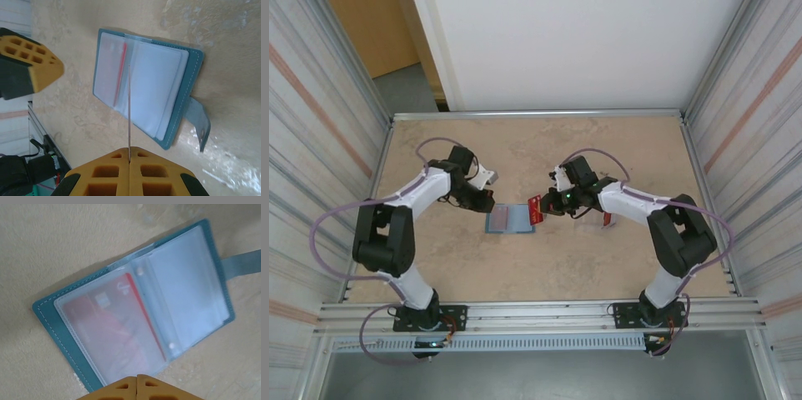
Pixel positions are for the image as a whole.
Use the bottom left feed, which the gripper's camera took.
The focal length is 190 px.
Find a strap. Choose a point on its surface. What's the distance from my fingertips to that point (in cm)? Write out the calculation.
Where the fingertips would meet: at (135, 383), depth ~ 9.4 cm
Strap: at (245, 263), depth ~ 18.0 cm
Ahead = object depth - fingertip depth = 18.0 - 9.4 = 8.6 cm
Right of the fingertips ~ 10.6 cm
Down from the fingertips ~ -8.3 cm
Straight-line distance = sqrt(ahead**2 + right**2 + down**2) = sqrt(8.6**2 + 10.6**2 + (-8.3)**2) = 16.0 cm
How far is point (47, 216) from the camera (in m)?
0.121
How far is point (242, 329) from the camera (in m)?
0.216
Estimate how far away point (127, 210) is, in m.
0.141
